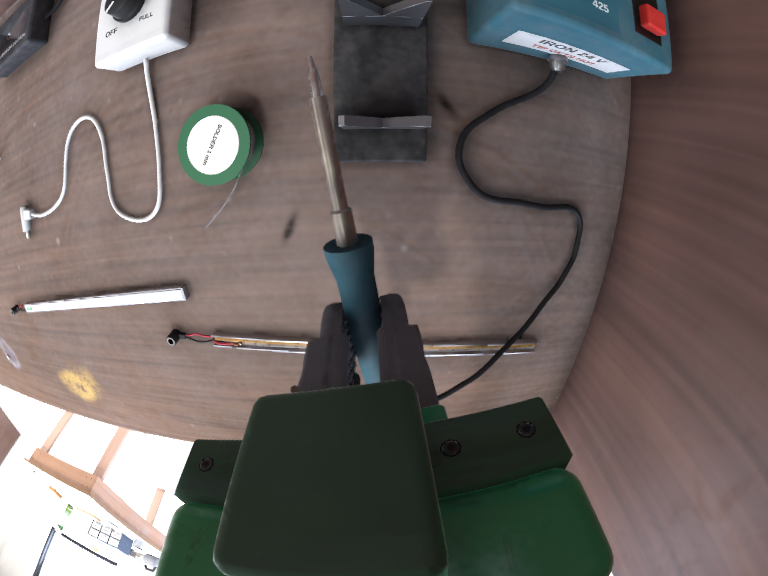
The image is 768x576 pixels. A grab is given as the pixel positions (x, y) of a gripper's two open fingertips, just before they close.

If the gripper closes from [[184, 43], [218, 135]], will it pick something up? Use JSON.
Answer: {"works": false, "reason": "finger_hits_object"}

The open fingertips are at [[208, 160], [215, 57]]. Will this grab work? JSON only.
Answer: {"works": false, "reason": "finger_hits_object"}

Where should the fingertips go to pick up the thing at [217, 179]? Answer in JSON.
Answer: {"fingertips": [[227, 92], [227, 196]]}

